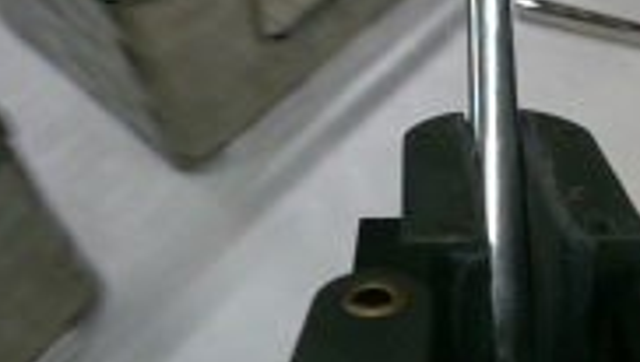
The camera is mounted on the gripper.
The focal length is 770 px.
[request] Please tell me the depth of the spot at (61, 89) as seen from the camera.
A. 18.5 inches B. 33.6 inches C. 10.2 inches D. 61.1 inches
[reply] C.
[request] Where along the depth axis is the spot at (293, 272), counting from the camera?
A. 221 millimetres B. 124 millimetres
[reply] A.
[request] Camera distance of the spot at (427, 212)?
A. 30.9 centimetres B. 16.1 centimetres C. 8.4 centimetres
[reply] C.
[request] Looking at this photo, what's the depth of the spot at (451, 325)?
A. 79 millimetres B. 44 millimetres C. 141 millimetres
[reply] A.
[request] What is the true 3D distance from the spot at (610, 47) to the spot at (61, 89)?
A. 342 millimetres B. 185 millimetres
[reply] B.
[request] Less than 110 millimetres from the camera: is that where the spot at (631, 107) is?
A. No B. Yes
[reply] A.
